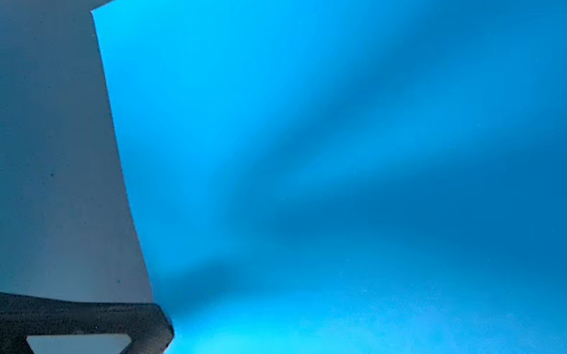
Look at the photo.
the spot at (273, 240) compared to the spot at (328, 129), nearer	The spot at (328, 129).
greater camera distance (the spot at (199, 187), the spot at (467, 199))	The spot at (199, 187).
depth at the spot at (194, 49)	115mm.
